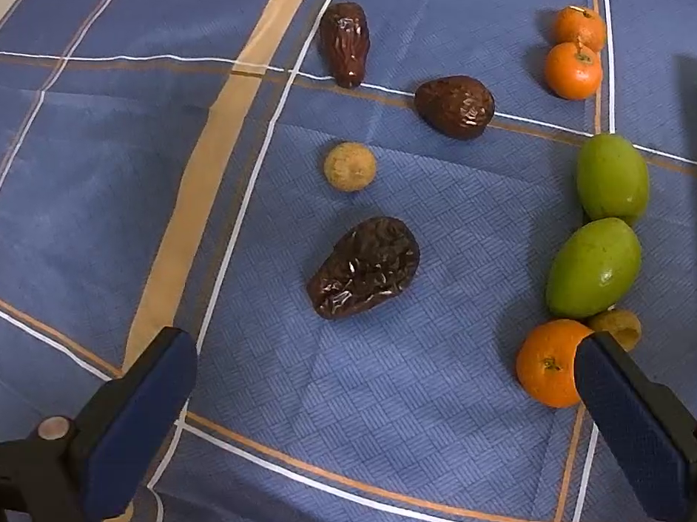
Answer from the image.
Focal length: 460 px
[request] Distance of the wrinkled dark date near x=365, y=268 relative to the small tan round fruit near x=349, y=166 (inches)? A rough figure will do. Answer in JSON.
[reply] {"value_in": 2}
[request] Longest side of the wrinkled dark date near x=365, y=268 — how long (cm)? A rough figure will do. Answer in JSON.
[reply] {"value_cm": 6}
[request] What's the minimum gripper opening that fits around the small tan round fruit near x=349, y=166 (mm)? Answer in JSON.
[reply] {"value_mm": 28}
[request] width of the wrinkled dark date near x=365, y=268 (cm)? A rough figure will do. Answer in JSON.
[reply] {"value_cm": 3}
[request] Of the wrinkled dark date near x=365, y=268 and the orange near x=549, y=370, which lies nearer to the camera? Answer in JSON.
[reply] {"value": "orange"}
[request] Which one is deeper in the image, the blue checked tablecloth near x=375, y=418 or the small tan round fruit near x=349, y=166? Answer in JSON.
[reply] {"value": "small tan round fruit"}
